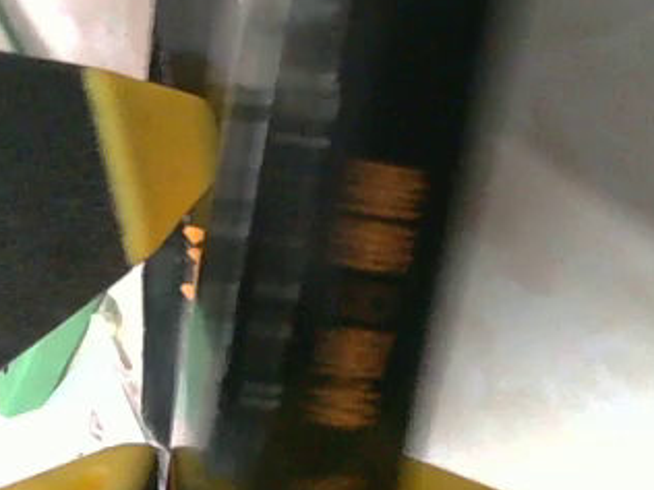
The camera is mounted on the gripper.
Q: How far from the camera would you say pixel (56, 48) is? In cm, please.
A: Pixel (56, 48) sits about 23.8 cm away.
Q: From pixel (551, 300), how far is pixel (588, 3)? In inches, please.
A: About 1.8 in.
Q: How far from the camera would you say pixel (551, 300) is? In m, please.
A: The depth is 0.136 m.
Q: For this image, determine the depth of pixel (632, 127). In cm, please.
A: 12.1 cm or so.
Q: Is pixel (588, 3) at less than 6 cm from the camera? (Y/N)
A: N
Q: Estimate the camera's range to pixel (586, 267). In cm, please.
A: It's roughly 13.1 cm from the lens.
